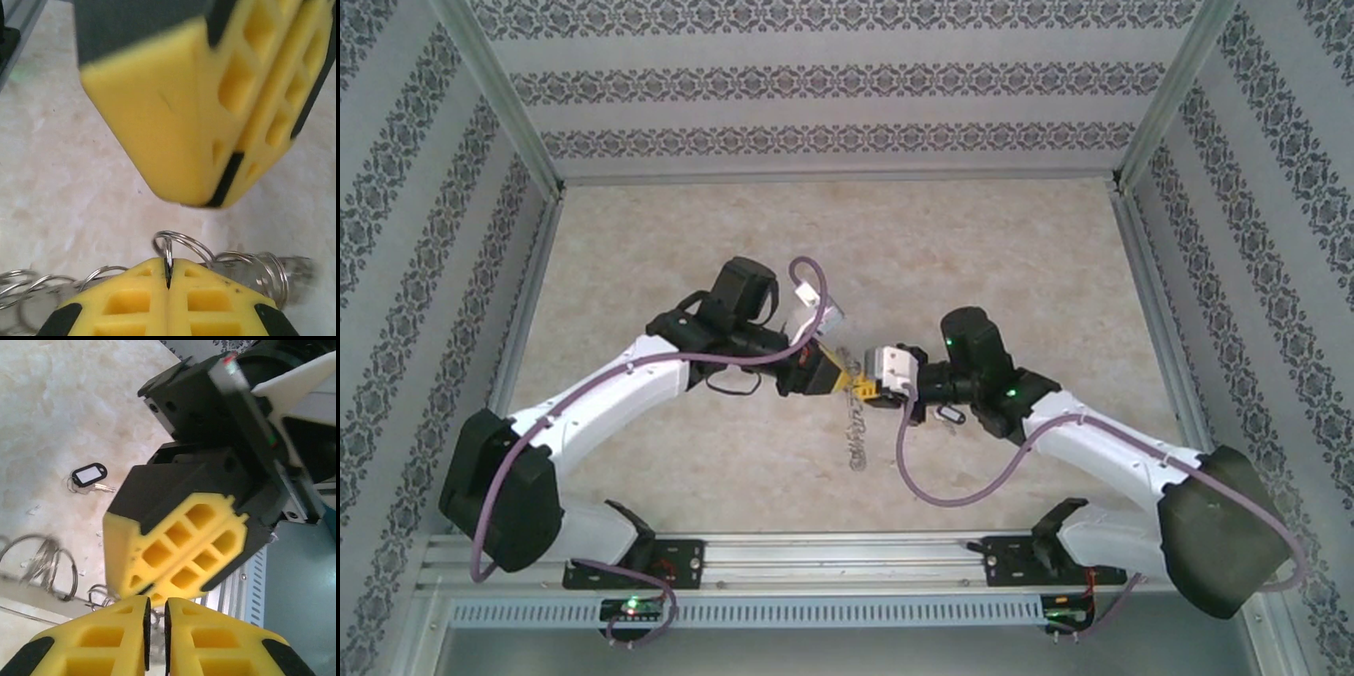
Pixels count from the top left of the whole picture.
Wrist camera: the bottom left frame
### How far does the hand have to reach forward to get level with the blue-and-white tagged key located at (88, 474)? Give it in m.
0.234 meters

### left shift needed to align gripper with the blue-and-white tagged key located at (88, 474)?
yes

